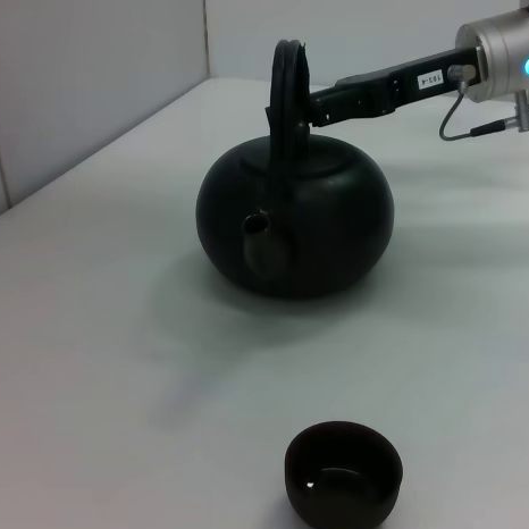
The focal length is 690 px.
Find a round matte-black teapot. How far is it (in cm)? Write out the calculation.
Position in the image: (294, 210)
Edges: (236, 146), (391, 231)
Size in pixels = √((391 − 236)² + (231 − 146)²) = 177 px
True size ≈ 11.7 cm
Distance from the camera = focal length × true size / size in pixels = 690 × 11.7 / 177 = 45.6 cm
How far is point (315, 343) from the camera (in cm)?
42.7
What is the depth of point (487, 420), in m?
0.368
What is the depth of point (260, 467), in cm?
34.3
